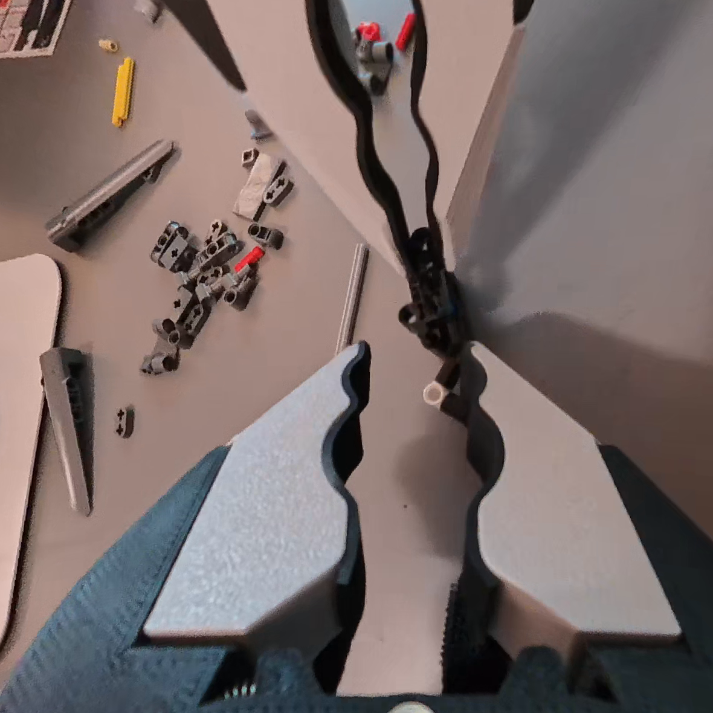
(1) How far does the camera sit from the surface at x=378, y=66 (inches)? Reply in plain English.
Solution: I'd say 9.2 in.
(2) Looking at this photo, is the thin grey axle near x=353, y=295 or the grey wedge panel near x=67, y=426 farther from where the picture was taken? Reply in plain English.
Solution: The grey wedge panel is deeper.
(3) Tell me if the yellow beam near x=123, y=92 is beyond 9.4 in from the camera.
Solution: yes
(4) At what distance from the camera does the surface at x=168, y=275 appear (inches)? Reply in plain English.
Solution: Depth: 10.5 in.
